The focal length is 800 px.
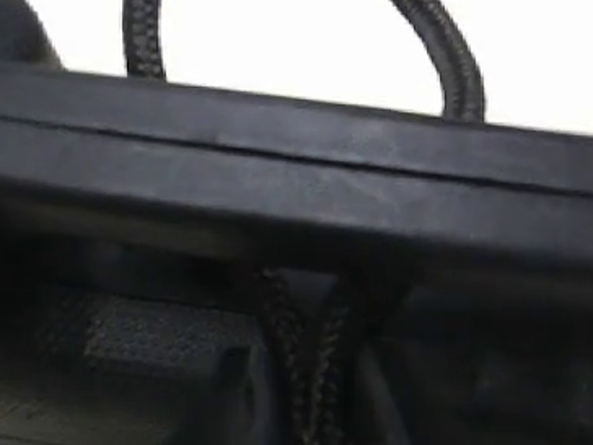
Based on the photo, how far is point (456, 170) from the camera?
8.4 cm

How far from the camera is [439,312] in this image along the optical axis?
0.114 meters

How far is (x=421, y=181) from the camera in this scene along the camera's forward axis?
84 mm

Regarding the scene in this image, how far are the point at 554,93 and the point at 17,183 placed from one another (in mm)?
400

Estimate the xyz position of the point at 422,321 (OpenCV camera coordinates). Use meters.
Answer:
(0.018, 0.014, 0.114)

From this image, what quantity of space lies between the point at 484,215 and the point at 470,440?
25 mm

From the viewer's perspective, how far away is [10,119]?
8.8 centimetres

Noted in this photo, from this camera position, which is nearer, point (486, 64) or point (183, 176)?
point (183, 176)

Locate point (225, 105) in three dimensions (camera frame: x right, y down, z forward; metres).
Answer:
(-0.008, -0.013, 0.087)

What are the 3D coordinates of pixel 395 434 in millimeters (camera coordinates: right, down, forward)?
(11, 23, 88)

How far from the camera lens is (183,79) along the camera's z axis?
433 mm

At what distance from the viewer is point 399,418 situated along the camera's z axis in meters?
0.092

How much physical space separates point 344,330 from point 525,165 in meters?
0.037

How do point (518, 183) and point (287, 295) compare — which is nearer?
point (518, 183)

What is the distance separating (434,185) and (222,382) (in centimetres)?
3.9

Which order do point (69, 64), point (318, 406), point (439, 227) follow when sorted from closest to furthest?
1. point (439, 227)
2. point (318, 406)
3. point (69, 64)

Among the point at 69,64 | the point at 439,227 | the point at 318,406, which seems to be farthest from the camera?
the point at 69,64

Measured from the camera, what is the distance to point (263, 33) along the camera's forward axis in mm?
462

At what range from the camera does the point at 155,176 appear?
0.085 meters

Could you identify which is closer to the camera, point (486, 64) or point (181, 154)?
point (181, 154)

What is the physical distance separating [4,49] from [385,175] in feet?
0.170

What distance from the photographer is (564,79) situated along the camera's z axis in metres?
0.450

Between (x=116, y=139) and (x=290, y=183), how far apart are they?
0.019 m
